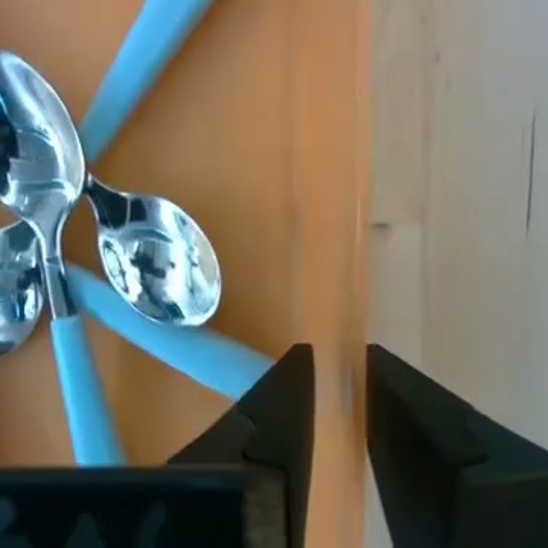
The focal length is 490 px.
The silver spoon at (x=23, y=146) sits 9.5 centimetres from the gripper's fingertips.
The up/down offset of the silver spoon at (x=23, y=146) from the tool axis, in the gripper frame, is 4.4 centimetres up.
